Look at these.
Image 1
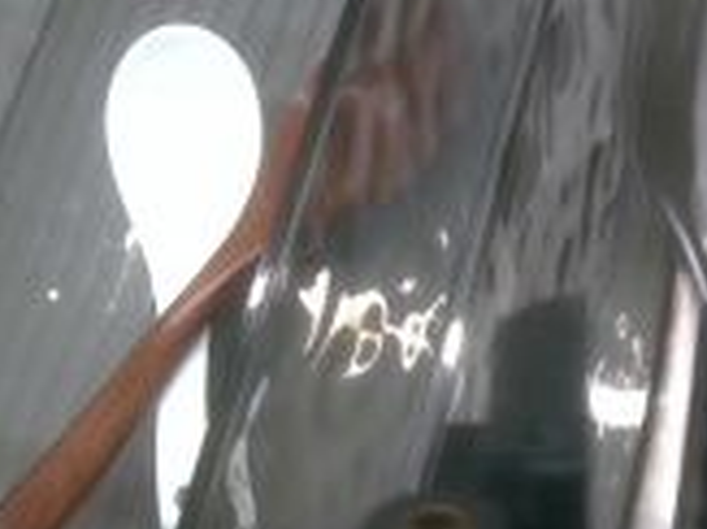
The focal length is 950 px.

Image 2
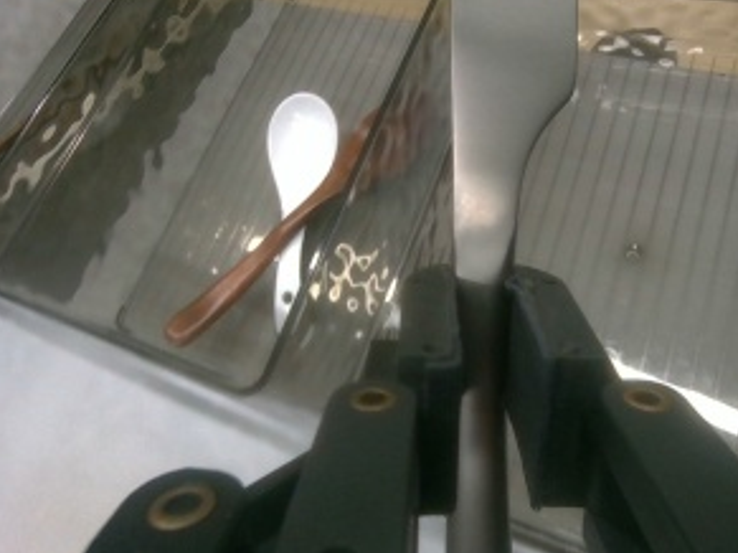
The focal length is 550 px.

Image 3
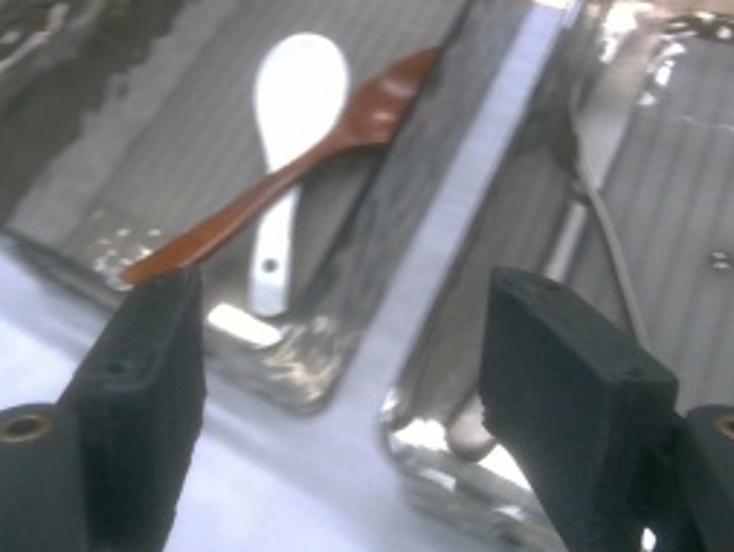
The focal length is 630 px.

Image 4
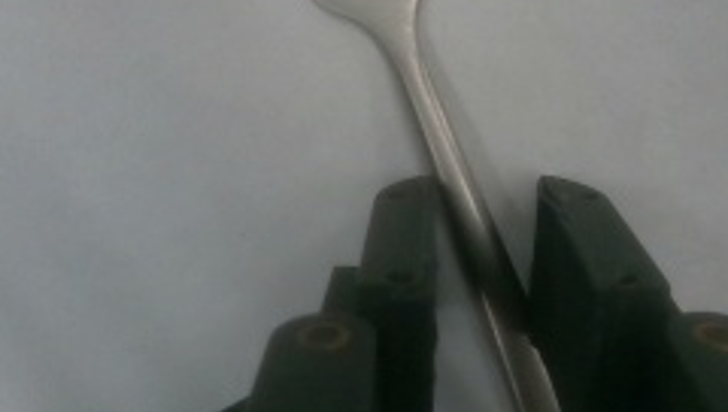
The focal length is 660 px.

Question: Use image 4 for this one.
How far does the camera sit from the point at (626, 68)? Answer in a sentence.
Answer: It's roughly 10.3 cm from the lens.

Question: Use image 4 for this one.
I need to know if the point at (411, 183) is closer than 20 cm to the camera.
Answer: Yes.

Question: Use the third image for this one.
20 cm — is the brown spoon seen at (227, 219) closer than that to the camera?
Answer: No.

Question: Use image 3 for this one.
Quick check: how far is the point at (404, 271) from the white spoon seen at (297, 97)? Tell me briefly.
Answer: approx 9.5 cm

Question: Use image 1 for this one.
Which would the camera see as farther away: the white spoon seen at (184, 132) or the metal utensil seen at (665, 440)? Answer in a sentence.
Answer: The white spoon is deeper.

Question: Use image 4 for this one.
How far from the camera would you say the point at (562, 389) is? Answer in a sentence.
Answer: The point at (562, 389) sits about 7.9 cm away.

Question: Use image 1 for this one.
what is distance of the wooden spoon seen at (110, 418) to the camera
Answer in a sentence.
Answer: Its depth is about 22.3 cm.

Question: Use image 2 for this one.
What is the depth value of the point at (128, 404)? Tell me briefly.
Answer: Maybe 31.1 cm.

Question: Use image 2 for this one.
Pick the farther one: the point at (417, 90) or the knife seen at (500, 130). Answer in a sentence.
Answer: The point at (417, 90) is more distant.

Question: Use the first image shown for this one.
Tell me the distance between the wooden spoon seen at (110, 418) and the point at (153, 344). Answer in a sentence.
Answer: It's about 1.8 cm.

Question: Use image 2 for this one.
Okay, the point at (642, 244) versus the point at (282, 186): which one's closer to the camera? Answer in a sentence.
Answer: The closer one is the point at (642, 244).

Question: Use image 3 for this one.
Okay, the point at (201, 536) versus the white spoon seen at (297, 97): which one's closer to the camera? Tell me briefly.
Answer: The point at (201, 536).

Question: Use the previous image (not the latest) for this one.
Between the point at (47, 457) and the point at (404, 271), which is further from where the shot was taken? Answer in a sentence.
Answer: The farther one is the point at (404, 271).

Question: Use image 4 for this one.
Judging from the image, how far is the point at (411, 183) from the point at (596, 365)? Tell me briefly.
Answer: Close to 4.6 cm.

